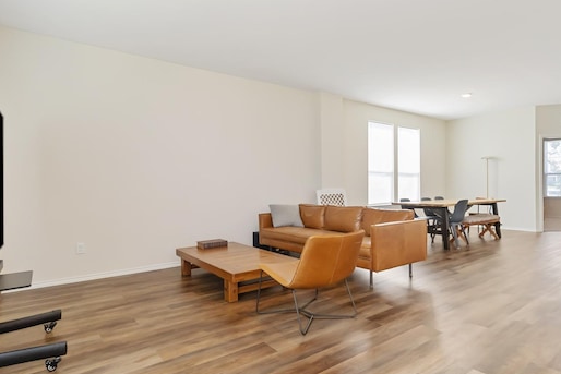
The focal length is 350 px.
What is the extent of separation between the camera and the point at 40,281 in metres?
4.07

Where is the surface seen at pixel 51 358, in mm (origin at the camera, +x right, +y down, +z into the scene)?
(-1404, 1057, 2204)

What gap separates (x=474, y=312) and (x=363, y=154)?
492 cm

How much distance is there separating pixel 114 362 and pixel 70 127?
3.09 metres

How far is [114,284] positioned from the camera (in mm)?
4144

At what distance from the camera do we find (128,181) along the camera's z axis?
468 cm

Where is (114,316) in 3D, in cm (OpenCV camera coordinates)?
(-144, 113, 309)

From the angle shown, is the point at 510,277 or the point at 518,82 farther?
the point at 518,82

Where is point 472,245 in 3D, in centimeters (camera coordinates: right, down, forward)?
(347, 107, 615)

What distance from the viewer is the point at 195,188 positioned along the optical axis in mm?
5227

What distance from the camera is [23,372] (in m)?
2.19

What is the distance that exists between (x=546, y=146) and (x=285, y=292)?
11088 millimetres

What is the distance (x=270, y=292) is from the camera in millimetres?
3699

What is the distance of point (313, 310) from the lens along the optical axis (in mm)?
3110

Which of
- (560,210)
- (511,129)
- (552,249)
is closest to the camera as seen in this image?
(552,249)

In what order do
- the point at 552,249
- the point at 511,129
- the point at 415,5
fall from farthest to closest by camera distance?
the point at 511,129 > the point at 552,249 > the point at 415,5

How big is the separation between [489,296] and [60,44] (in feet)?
18.0

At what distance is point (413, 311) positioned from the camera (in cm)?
301

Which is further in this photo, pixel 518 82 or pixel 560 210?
pixel 560 210

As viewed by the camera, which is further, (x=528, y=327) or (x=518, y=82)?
(x=518, y=82)

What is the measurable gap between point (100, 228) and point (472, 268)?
4.79m

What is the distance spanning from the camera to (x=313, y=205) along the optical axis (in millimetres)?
5732

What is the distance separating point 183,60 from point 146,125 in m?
1.04
